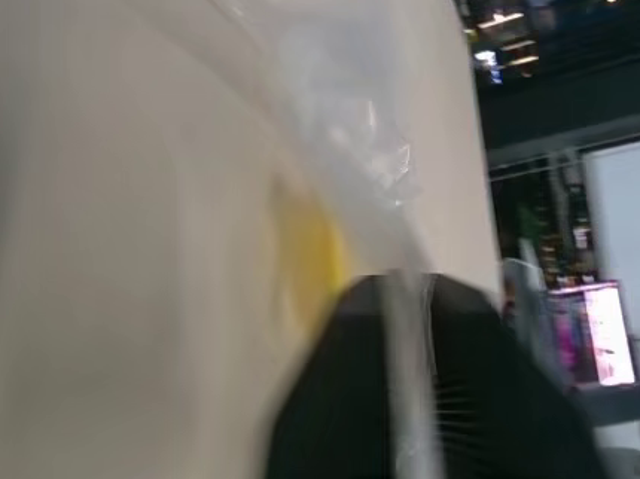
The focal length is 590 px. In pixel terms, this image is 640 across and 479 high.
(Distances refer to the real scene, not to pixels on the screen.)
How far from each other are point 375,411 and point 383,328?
0.014m

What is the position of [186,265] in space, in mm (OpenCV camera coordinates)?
(-37, 7, 166)

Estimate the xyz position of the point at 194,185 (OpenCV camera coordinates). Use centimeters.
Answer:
(-3.7, -1.6, 17.6)

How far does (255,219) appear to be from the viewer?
0.661ft

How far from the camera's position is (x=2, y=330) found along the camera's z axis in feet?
0.377

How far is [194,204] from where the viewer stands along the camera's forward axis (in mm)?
174

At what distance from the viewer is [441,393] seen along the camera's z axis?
6.9 cm

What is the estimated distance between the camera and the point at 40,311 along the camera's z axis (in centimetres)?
12.2

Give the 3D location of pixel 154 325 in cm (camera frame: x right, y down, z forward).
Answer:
(-4.2, 2.2, 15.0)

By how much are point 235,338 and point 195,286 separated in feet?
0.074

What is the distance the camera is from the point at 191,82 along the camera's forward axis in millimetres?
186

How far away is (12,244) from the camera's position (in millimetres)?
120

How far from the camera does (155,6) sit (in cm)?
18.0

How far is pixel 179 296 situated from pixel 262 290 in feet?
0.135

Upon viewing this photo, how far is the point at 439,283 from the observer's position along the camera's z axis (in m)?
0.086
